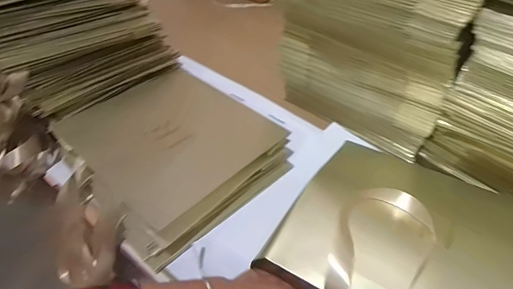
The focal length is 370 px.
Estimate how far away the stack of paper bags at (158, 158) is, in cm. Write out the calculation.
Edges: (130, 243), (281, 126)
Actual size ~ 33.8 cm
Apparent size = sqrt((281 - 130)**2 + (243 - 126)**2) = 191 px
Depth = focal length * actual size / apparent size = 370 * 33.8 / 191 = 65.5 cm
